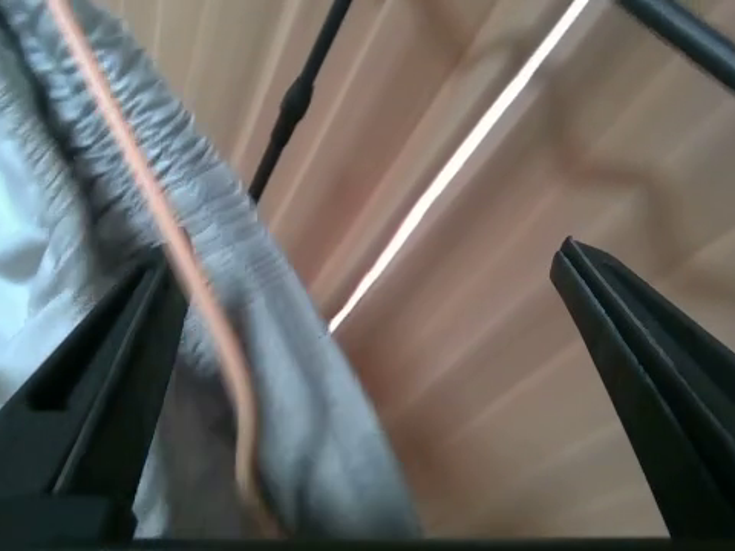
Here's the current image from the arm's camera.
[request] Is the spot at pixel (585, 414) more distant from the camera than 1.1 metres?
1: Yes 2: No
[reply] 2
[request] ok so the spot at pixel (590, 475) and the spot at pixel (711, 277), which one is further away from the camera in this shot
1: the spot at pixel (711, 277) 2: the spot at pixel (590, 475)
[reply] 2
[request] Which lies at the greater depth: the spot at pixel (594, 110) or the spot at pixel (599, 513)?
1: the spot at pixel (594, 110) 2: the spot at pixel (599, 513)
[reply] 2
[request] I need to know if the spot at pixel (648, 98) is closer than 0.4 metres to the camera.
1: No 2: Yes
[reply] 1
[request] Estimate the camera's range to the spot at pixel (597, 43).
1: 0.166 metres 2: 0.291 metres 3: 0.513 metres 4: 0.094 metres
[reply] 3
